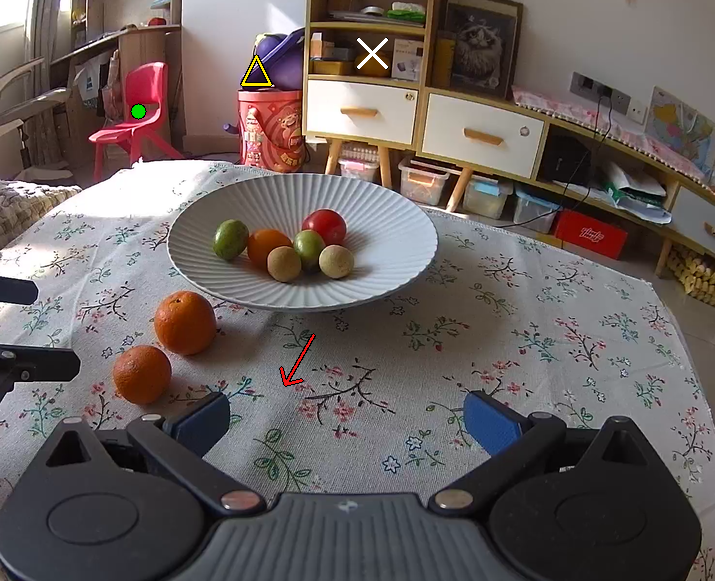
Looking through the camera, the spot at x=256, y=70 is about 106cm away.
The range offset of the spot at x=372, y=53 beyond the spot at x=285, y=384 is 86cm.
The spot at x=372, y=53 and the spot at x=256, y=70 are 41cm apart.
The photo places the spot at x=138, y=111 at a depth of 124cm.
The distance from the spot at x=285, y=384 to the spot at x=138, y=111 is 162cm.
